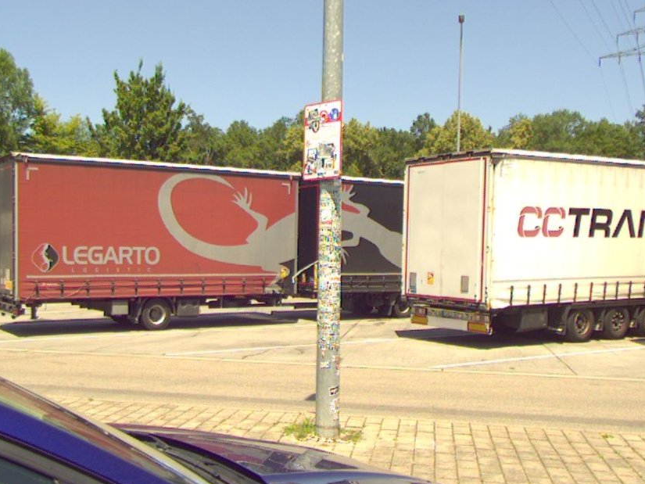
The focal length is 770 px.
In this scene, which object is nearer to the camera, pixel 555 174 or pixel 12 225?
pixel 12 225

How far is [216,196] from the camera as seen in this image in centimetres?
1979

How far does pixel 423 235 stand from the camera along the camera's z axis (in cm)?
1778

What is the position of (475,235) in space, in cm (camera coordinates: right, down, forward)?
(305, -11, 1623)

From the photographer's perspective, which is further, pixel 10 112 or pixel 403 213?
pixel 10 112

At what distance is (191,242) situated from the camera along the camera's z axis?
19342 mm

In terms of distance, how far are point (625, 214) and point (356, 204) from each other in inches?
278

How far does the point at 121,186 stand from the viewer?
18.2m

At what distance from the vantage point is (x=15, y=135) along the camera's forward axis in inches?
1625

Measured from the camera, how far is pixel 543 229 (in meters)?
17.5

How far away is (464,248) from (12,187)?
9955mm

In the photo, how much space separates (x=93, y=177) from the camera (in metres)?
17.7

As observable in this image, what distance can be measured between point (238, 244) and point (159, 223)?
2.35 metres

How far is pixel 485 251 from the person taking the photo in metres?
16.5

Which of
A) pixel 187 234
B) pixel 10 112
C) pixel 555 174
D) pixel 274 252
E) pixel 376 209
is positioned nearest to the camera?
pixel 555 174

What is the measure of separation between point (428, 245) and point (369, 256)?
17.8 feet

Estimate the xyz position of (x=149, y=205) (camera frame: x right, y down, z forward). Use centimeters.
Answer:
(-428, -86, 1863)

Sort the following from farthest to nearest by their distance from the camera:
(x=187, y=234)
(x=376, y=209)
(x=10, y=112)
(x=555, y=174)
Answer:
(x=10, y=112), (x=376, y=209), (x=187, y=234), (x=555, y=174)

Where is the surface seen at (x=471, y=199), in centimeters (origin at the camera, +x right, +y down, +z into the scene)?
(303, -82, 1659)

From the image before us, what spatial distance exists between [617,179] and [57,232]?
13029 millimetres

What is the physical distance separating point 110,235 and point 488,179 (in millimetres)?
8595

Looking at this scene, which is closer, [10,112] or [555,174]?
[555,174]

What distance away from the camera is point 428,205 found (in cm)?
1758
